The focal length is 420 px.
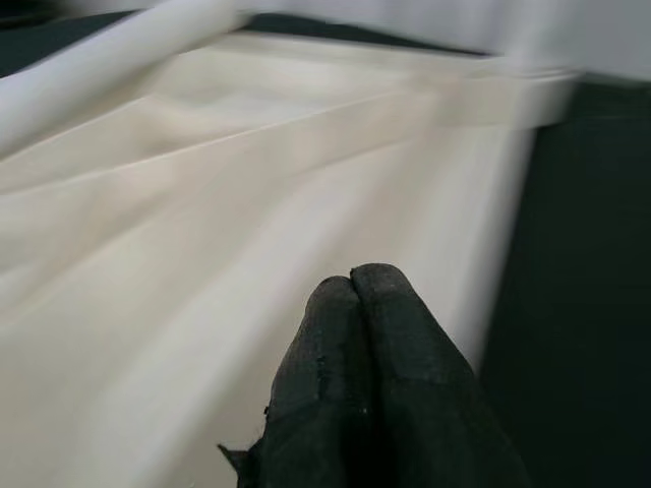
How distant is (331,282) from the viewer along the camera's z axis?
8.8 centimetres

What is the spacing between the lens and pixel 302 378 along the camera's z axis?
6.3 cm

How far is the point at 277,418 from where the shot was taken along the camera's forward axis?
6.1 cm

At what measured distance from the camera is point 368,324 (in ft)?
0.236

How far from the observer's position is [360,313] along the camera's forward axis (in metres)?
0.075

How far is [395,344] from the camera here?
6.5cm

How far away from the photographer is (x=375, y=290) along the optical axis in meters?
0.079

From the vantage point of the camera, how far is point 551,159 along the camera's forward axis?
28.1 cm

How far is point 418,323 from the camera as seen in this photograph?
6.8 centimetres
